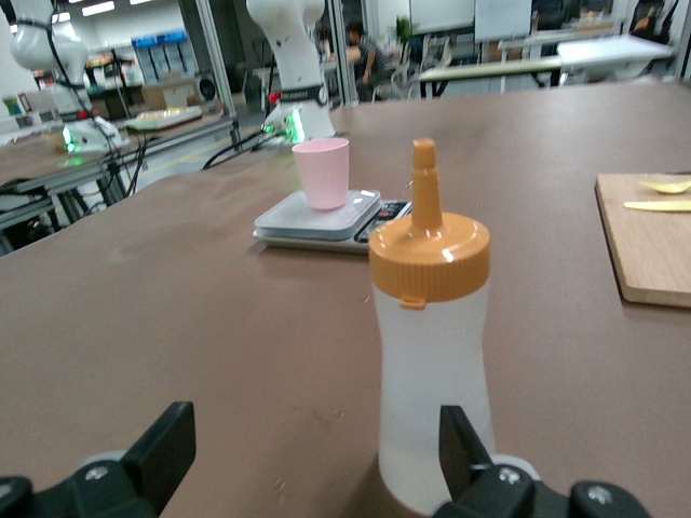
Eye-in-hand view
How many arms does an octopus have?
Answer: Eight
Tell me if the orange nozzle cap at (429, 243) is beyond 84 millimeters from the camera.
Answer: yes
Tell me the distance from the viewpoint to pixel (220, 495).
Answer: 258 millimeters
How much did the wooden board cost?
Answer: The photo doesn't show what the board cost.
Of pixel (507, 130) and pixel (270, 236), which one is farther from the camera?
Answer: pixel (507, 130)
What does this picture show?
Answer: A squeeze bottle stands on a brown table near a robot gripper, with a cup on a scale, a wooden board with utensils, and white robot arms in a workspace behind.
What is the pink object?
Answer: A plastic cup
